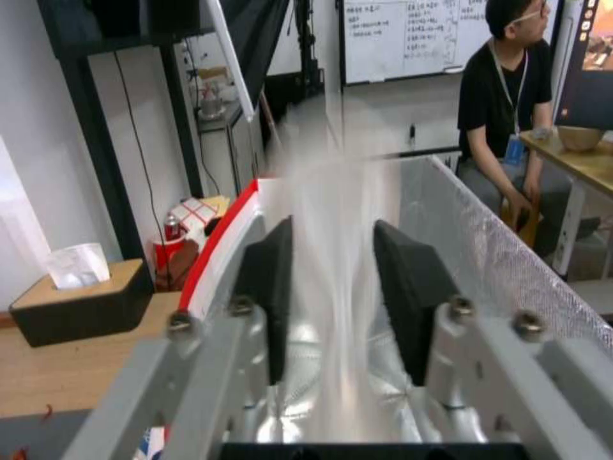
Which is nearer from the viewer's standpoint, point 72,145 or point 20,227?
point 20,227

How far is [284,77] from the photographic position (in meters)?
2.462

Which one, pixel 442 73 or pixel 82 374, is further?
pixel 442 73

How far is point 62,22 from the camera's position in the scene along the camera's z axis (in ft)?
2.063

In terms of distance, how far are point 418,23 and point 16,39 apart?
2.211 metres

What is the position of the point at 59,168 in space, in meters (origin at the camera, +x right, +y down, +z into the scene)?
(-0.593, -0.111, 0.735)

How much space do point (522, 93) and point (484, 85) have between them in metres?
0.217

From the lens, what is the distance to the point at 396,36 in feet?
7.196

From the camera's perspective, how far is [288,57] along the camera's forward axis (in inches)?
96.85

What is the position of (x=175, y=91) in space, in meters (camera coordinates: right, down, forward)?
(-0.507, -0.404, 1.190)

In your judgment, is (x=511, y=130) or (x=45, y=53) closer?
(x=45, y=53)

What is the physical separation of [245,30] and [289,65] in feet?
5.010

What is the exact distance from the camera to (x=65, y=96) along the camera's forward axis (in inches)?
29.57

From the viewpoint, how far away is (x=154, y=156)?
1.096 meters

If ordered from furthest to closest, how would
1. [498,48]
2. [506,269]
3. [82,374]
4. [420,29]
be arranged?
[420,29] > [498,48] > [82,374] > [506,269]

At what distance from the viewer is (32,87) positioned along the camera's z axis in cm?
67.2

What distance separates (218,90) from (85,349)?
1.517 metres

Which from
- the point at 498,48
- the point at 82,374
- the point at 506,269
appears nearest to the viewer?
the point at 506,269

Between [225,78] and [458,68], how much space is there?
176.1cm

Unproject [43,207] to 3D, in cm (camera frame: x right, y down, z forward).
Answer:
(-59.6, -3.9, 69.2)

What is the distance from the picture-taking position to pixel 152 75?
3.601ft

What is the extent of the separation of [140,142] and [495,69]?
1.635 meters

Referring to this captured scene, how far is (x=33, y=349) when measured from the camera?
645 millimetres
